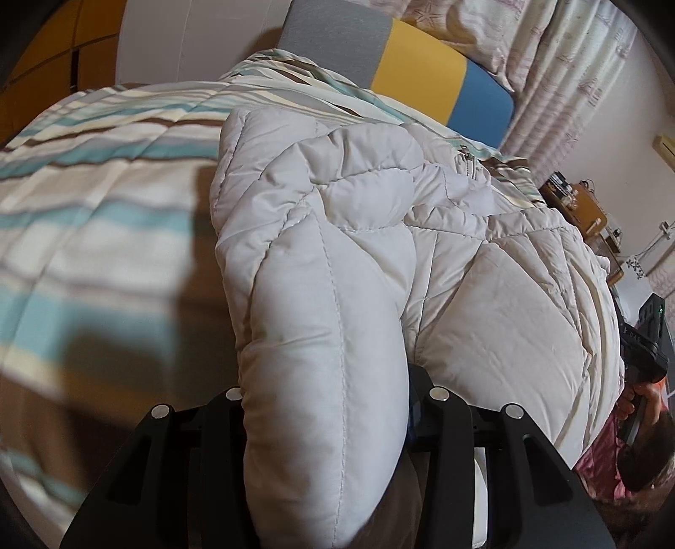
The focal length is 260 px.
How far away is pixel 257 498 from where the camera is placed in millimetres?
46

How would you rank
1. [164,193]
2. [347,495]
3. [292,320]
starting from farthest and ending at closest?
[164,193]
[292,320]
[347,495]

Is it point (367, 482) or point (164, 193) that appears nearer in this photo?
point (367, 482)

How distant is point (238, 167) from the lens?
0.12 m

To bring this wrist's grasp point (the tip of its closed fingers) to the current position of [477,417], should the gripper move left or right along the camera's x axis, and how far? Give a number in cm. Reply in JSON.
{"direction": "right", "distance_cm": 4.7}

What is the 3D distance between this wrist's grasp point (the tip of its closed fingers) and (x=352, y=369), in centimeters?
6.3

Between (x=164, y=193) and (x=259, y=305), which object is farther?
(x=164, y=193)

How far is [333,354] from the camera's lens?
2.76 inches

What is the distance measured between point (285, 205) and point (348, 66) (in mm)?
983

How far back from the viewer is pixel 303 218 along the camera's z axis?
0.336 ft

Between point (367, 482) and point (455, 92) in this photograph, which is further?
point (455, 92)

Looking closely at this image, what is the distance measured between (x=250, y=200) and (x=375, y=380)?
8.2 centimetres

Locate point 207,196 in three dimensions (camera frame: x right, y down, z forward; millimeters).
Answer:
(-100, -66, 175)

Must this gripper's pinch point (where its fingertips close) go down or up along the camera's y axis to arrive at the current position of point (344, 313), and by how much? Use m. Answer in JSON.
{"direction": "up", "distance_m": 0.026}

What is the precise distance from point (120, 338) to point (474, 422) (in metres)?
0.16

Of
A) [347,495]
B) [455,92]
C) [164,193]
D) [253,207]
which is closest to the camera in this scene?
[347,495]

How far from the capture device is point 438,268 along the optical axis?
16.2cm

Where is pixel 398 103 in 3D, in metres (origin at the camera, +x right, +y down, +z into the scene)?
(0.232, -0.690, 0.816)

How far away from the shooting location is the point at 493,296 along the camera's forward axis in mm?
155

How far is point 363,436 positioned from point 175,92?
49.5cm

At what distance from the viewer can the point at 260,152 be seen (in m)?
0.14

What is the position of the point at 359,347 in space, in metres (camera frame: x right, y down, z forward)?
(0.006, 0.019, 0.074)

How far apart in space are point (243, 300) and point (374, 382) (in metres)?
0.05

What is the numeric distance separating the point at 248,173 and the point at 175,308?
82 millimetres

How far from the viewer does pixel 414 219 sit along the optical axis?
180mm

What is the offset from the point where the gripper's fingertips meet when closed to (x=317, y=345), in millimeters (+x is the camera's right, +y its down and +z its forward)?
(-5, -18, -60)

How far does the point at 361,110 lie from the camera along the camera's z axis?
1.645ft
